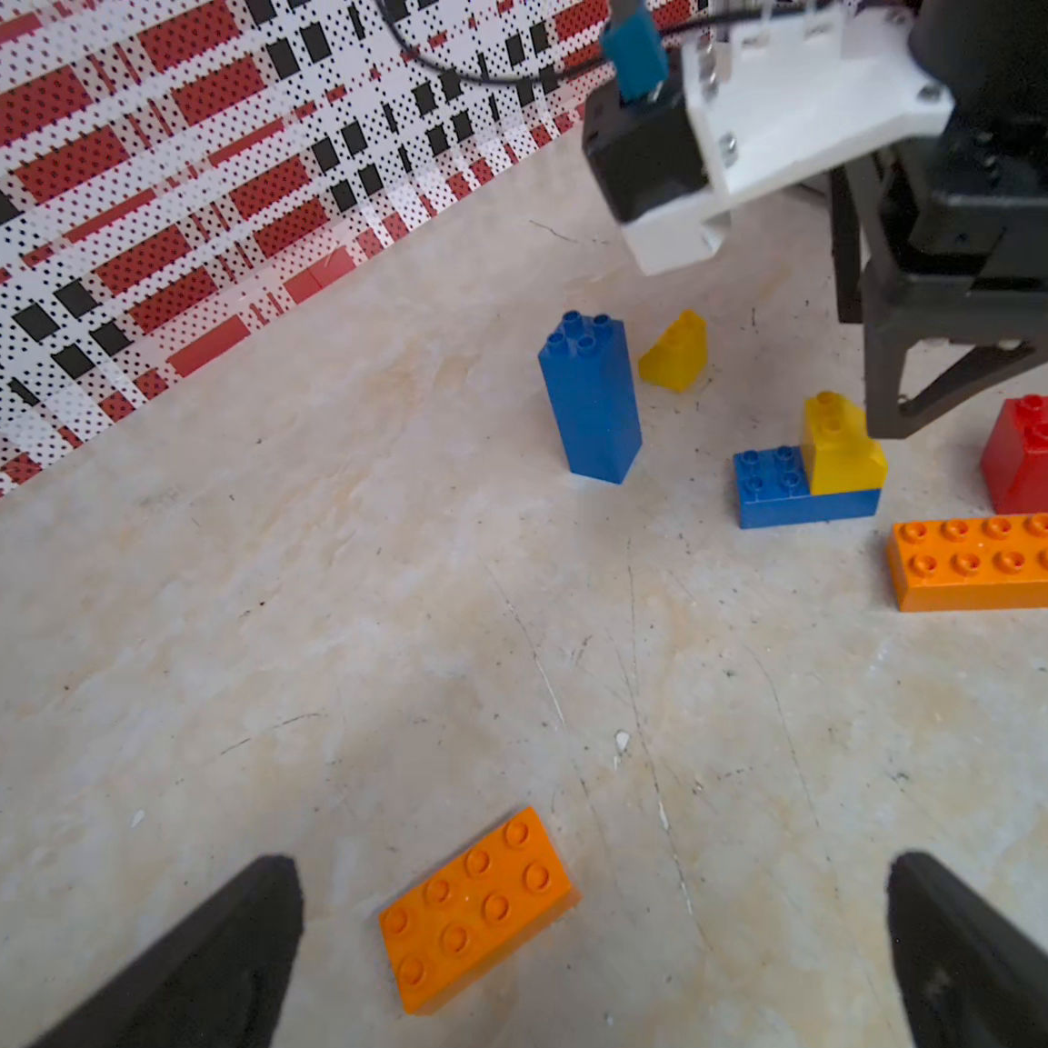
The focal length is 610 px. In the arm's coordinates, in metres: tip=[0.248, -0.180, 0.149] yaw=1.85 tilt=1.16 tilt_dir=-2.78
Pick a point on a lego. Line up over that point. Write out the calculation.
Lego: pixel (501, 892)
Where the gripper would land: (668, 985)
Error right in the image ≈ -0.054 m
Error up in the image ≈ 0.024 m
Image right, in the arm's axes = (cos(yaw), sin(yaw)) = (cos(1.85), sin(1.85)) = (-0.276, 0.961)
Image up, in the arm's axes = (-sin(yaw), cos(yaw)) = (-0.961, -0.276)
Move = error right * image right + error up * image up = -0.054 * (-0.276, 0.961) + 0.024 * (-0.961, -0.276) = (-0.008, -0.059) m
Goal = tip + move = (0.248, -0.180) + (-0.008, -0.059) = (0.240, -0.239) m
Length of the move = sqrt((-0.008)^2 + (-0.059)^2) = 0.060 m
Lined up already (within 0.02 m)? 0.060 >= 0.02, so no
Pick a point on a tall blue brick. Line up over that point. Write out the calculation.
Tall blue brick: pixel (586, 357)
Where the gripper would land: (668, 985)
Error right in the image ≈ -0.012 m
Error up in the image ≈ 0.217 m
Image right, in the arm's axes = (cos(yaw), sin(yaw)) = (cos(1.85), sin(1.85)) = (-0.276, 0.961)
Image up, in the arm's axes = (-sin(yaw), cos(yaw)) = (-0.961, -0.276)
Move = error right * image right + error up * image up = -0.012 * (-0.276, 0.961) + 0.217 * (-0.961, -0.276) = (-0.205, -0.071) m
Goal = tip + move = (0.248, -0.180) + (-0.205, -0.071) = (0.043, -0.251) m
Length of the move = sqrt((-0.205)^2 + (-0.071)^2) = 0.217 m
Lined up already (within 0.02 m)? 0.217 >= 0.02, so no
